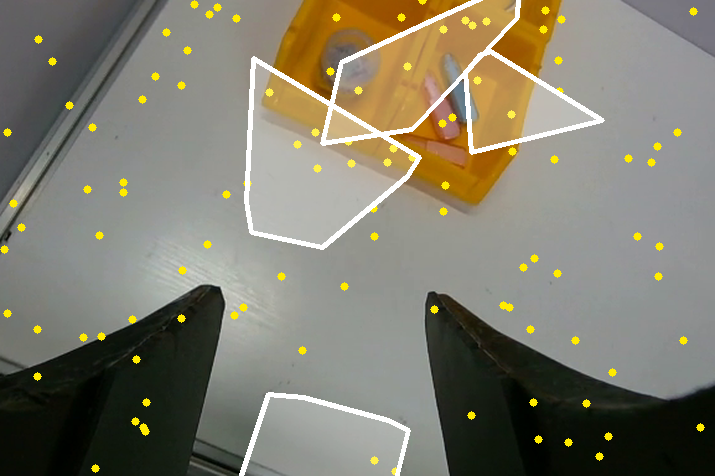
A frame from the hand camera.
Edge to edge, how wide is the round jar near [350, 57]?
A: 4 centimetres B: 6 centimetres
B
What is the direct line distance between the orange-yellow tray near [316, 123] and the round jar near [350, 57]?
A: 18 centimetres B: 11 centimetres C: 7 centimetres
C
